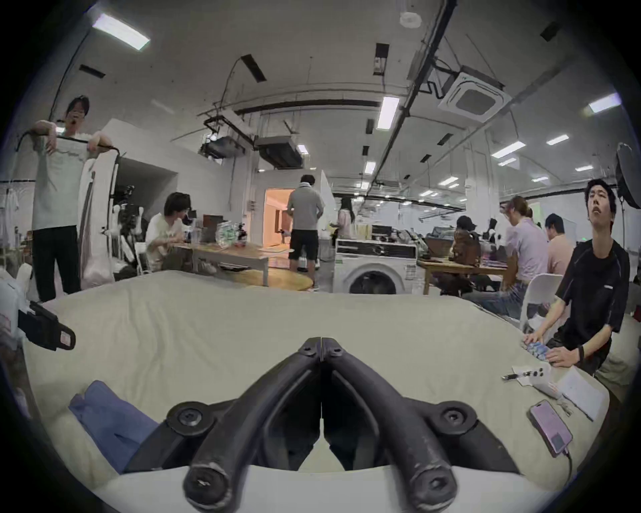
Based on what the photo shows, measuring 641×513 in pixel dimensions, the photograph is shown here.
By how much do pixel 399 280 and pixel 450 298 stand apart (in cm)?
39.7

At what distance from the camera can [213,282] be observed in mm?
989

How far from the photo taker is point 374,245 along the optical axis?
4.094ft

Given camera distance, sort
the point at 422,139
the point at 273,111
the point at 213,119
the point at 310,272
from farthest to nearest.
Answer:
the point at 422,139 → the point at 273,111 → the point at 213,119 → the point at 310,272

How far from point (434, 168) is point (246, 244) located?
856.9 centimetres

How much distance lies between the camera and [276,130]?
6.155m

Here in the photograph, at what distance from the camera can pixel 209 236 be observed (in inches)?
55.57

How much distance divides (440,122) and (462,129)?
37.70 inches

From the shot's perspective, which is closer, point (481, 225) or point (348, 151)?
point (481, 225)

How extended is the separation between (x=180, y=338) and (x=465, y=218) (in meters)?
2.605

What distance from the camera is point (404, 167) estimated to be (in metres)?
7.518

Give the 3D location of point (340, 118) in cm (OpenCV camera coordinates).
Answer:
(70.6, -490.3, 557.7)

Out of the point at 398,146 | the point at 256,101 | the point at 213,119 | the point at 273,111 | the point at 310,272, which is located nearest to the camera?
the point at 310,272

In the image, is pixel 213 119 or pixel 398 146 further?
pixel 398 146

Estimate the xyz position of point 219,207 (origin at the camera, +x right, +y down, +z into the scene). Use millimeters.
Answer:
(-3216, -1554, 5363)

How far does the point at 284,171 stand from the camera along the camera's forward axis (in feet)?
19.976

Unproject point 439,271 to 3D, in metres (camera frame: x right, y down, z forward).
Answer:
(0.838, 0.102, 1.164)

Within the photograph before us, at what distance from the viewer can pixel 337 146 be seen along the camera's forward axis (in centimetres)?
755.4

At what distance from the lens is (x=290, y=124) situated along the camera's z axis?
5888 mm

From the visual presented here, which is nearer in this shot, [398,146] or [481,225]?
[481,225]

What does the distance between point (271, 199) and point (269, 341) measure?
21.918ft

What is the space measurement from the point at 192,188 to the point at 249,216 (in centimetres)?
220.5

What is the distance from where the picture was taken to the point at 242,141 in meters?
5.083
